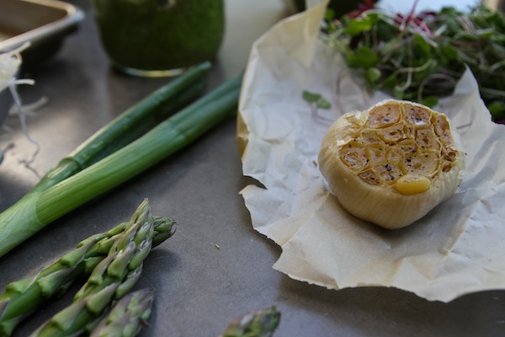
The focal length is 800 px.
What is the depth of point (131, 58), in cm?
41.4
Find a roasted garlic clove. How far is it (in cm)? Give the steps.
Position in the image: (391, 162)
Edges: (321, 167), (464, 157)
Apparent size = √((464 - 321)² + (167 - 157)²) = 143 px
Physical size ≈ 5.5 cm
Depth = focal length × physical size / apparent size = 800 × 5.5 / 143 = 30.8 cm
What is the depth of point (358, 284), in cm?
28.3
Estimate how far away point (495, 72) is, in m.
0.39
